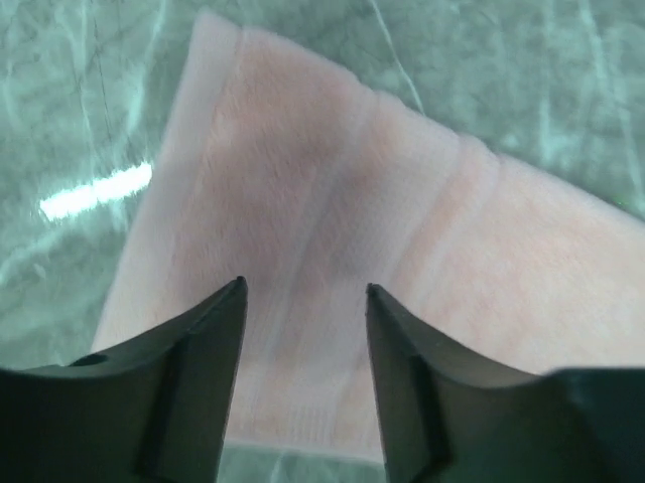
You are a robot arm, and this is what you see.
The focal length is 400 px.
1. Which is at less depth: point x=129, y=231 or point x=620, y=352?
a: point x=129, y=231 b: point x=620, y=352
a
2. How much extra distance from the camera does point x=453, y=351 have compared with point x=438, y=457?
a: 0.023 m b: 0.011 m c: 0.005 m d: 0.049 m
a
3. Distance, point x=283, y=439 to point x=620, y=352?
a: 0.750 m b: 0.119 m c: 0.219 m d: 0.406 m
c
